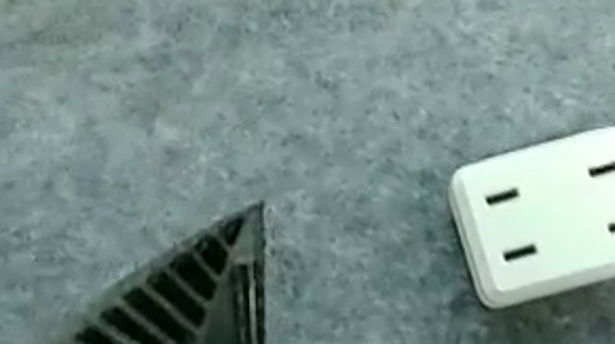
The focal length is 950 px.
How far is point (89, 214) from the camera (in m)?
0.239
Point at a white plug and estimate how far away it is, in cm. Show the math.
Position in the image: (592, 207)
Edge pixels: (575, 137), (613, 278)
Span in the image = sqrt((613 - 575)^2 + (278 - 137)^2) = 146 px
Physical span: about 2.9 cm
Depth = focal length * physical span / span in the image = 950 * 2.9 / 146 = 18.9 cm
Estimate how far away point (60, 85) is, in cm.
25.6
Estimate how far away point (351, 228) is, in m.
0.222
